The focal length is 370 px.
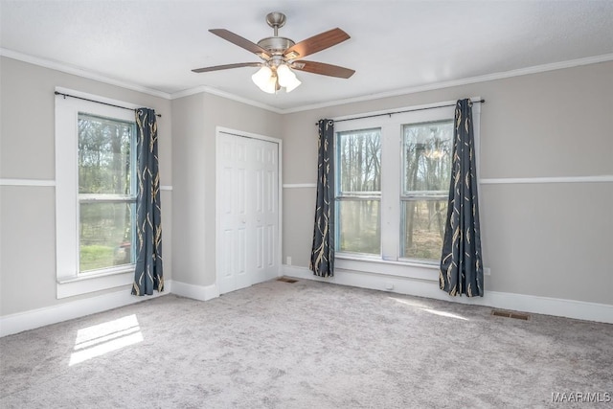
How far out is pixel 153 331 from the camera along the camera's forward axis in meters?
3.34

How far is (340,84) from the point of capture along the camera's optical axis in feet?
14.1

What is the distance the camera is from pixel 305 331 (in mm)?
3346

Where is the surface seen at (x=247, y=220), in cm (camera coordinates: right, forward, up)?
(-80, 504, -22)

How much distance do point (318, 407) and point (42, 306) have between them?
9.54 ft

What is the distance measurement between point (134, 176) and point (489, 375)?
157 inches

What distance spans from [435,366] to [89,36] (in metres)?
3.69

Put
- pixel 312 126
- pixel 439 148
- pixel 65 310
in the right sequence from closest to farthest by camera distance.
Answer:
pixel 65 310, pixel 439 148, pixel 312 126

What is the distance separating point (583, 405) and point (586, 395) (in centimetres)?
14

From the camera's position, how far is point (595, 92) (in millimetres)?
3516

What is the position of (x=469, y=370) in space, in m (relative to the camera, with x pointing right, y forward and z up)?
(1.15, 2.60, -1.17)

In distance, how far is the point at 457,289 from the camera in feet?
13.3

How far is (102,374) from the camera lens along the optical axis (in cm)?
256

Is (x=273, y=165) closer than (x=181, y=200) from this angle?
No

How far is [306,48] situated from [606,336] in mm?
3422

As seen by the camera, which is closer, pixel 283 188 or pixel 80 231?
pixel 80 231

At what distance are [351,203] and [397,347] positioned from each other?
2391mm

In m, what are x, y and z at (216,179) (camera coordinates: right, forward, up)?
(-1.10, 4.54, 0.31)

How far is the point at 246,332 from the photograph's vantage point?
3314mm

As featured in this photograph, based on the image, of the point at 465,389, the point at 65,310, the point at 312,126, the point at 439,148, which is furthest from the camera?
the point at 312,126

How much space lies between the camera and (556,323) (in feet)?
11.5

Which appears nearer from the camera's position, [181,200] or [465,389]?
[465,389]

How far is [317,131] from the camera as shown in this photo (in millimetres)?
5289
